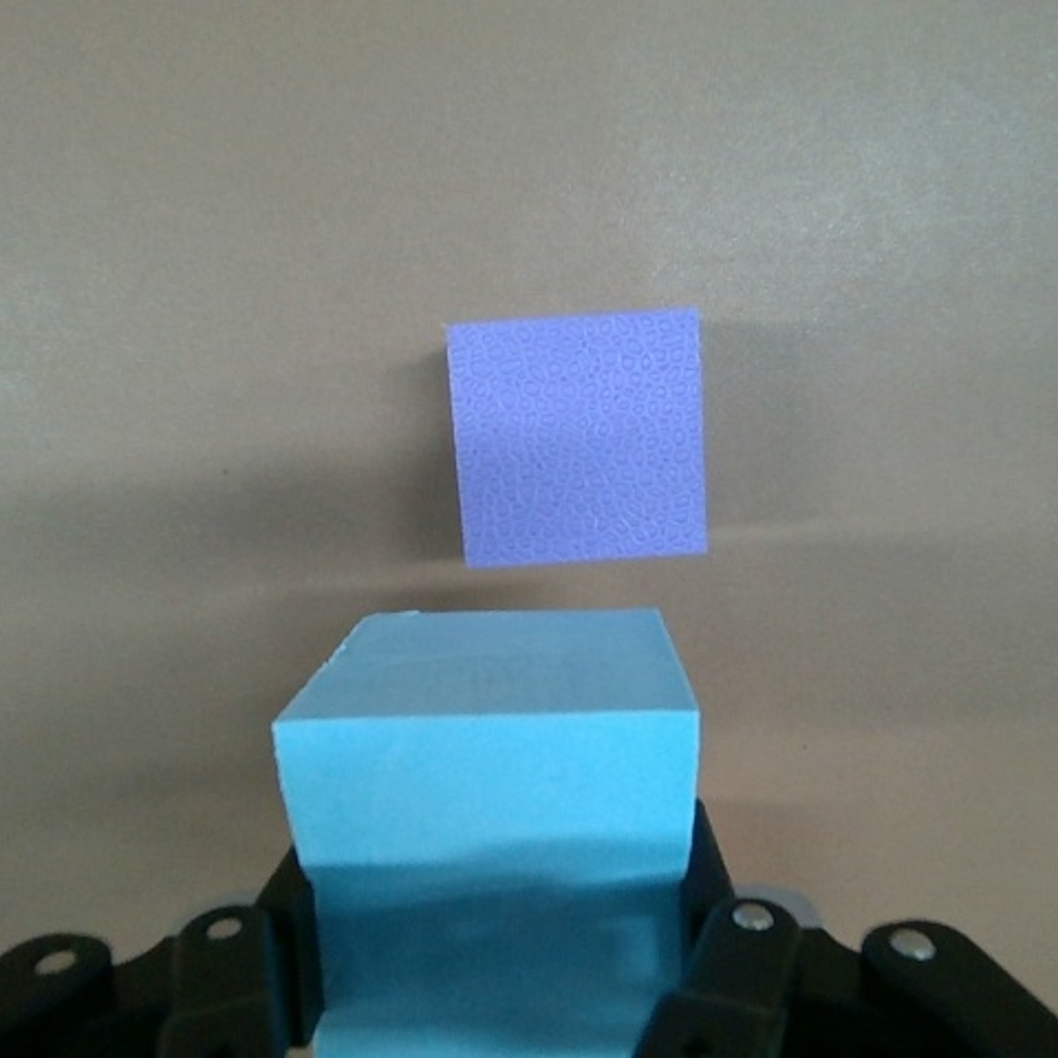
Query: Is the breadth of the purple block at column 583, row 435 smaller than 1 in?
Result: no
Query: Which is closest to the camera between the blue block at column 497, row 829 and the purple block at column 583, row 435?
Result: the blue block
